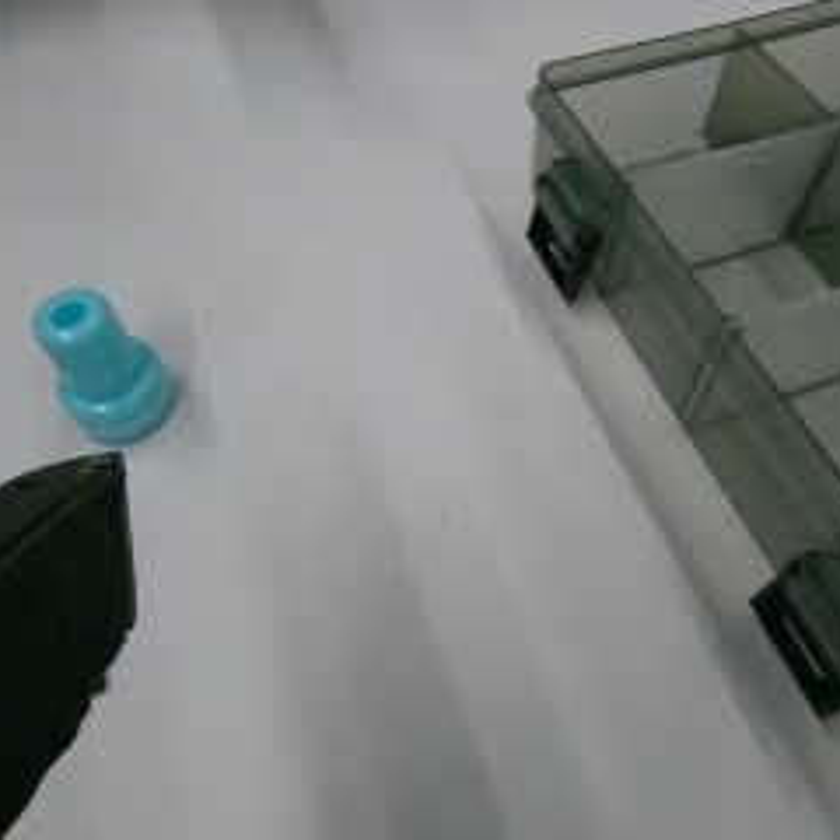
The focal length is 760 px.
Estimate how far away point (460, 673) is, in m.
0.163
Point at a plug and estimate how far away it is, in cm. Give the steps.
Location: (99, 369)
Edges: (54, 294), (149, 437)
Span in the image = √((149 - 54)² + (437 - 294)²) = 172 px
Actual span ≈ 4.1 cm
Depth = focal length × actual span / span in the image = 760 × 4.1 / 172 = 18.1 cm
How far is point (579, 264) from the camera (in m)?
0.200
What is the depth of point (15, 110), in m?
0.272
